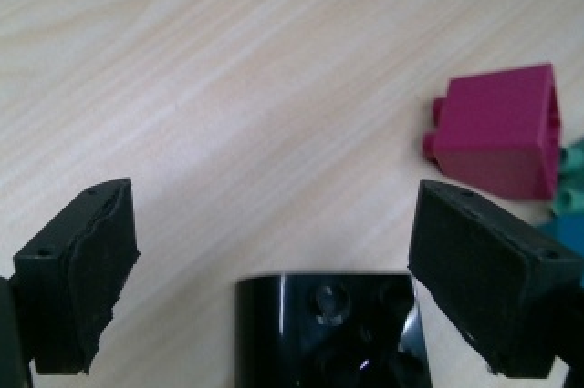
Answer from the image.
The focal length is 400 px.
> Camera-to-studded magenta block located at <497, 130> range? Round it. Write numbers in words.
Twelve centimetres
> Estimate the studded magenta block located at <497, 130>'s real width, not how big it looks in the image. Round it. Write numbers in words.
Five centimetres
